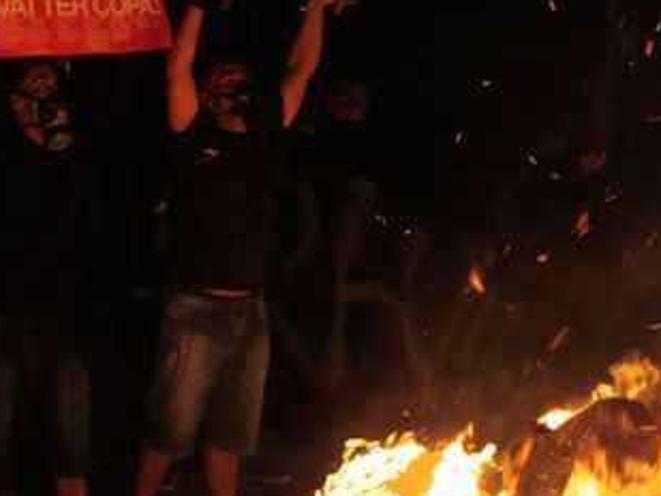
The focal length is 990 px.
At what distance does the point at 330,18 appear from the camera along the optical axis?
29.4 ft

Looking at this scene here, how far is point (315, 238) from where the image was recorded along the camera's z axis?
7300 millimetres

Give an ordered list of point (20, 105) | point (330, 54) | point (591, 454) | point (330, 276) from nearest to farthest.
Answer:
point (591, 454) < point (20, 105) < point (330, 276) < point (330, 54)

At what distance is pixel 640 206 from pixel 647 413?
137 inches

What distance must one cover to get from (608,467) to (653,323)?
12.7 ft

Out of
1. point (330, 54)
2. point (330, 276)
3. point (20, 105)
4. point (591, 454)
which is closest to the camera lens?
point (591, 454)

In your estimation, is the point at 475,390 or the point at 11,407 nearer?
the point at 11,407

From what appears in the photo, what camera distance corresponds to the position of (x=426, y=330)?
7571mm

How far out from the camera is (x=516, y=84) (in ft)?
26.4

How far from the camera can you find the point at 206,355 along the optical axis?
509 cm

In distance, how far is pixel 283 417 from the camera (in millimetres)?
7329

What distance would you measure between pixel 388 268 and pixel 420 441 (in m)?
1.41

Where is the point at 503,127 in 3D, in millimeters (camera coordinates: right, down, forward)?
(1430, -994, 8132)

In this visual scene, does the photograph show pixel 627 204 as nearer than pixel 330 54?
Yes

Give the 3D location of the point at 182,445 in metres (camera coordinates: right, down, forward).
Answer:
(-0.77, 1.03, 5.18)

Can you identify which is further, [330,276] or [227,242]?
[330,276]

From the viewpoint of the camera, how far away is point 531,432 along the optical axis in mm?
4562

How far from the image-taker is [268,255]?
5.23 meters

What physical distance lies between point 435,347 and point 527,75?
7.66 feet

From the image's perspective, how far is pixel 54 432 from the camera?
4.98 metres

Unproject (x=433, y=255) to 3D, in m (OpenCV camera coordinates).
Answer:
(0.80, 0.06, 7.65)

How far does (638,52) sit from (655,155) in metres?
0.80

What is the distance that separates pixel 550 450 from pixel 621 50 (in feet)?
13.7
